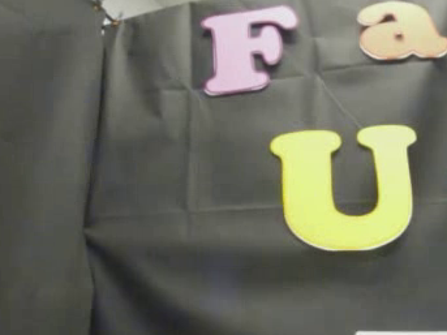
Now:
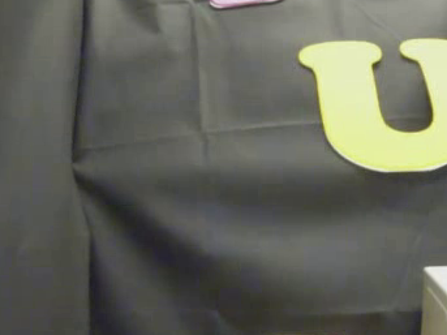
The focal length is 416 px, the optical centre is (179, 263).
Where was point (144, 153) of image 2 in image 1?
[140, 223]
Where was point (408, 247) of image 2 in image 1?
[351, 313]
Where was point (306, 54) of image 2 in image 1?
[277, 143]
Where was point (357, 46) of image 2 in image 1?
[320, 135]
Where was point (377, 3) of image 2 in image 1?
[346, 89]
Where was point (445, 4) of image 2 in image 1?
[409, 86]
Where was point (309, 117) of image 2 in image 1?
[274, 202]
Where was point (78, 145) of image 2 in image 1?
[90, 213]
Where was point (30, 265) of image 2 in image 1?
[42, 308]
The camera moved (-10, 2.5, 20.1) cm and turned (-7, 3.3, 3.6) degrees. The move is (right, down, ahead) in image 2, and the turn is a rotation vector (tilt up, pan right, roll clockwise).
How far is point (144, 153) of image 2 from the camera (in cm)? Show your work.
Match in image 1: (140, 223)
Lens distortion: too large to triangulate
Depth: about 85.8 cm
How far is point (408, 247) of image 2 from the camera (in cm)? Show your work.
Match in image 1: (351, 313)
Lens distortion: too large to triangulate
Depth: about 71.3 cm
